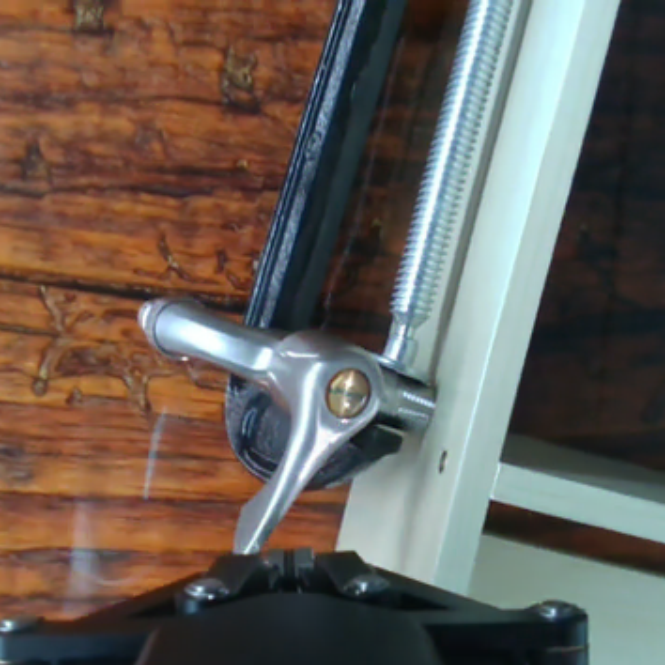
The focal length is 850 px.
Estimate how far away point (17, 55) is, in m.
0.41
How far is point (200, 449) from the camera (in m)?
0.42
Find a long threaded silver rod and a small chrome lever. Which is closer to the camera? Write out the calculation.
Long threaded silver rod: at (459, 139), depth ≈ 30.4 cm
Small chrome lever: at (329, 382), depth ≈ 24.4 cm
Compare the depths: 24.4 < 30.4
Answer: small chrome lever
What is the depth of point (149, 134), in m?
0.41
